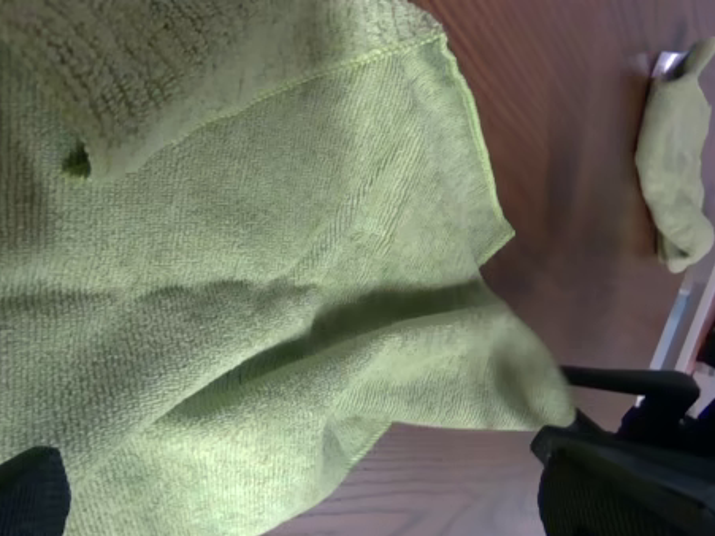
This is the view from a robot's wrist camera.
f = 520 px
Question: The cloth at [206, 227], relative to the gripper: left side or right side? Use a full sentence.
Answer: From the hand's current position, the cloth at [206, 227] is to the left.

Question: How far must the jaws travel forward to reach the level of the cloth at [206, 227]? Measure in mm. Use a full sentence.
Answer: Projected onto the approach axis, the distance from the fingertips to the cloth at [206, 227] comes to 92 millimetres.

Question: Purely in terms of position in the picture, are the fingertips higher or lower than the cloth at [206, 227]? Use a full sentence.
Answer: In the picture, the fingertips appear lower than the cloth at [206, 227].

